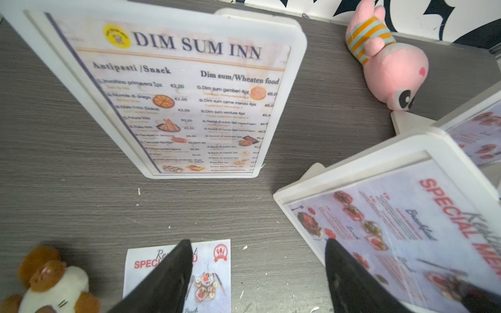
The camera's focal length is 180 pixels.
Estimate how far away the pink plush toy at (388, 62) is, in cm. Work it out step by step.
True size ≈ 18.4 cm
Edge pixels: (351, 20), (415, 92)
Apparent size = √((415 - 351)² + (92 - 20)²) = 96 px
Distance = focal length × true size / apparent size = 180 × 18.4 / 96 = 34.5 cm
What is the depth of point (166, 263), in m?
0.075
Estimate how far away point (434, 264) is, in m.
0.141
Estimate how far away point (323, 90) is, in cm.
36.3
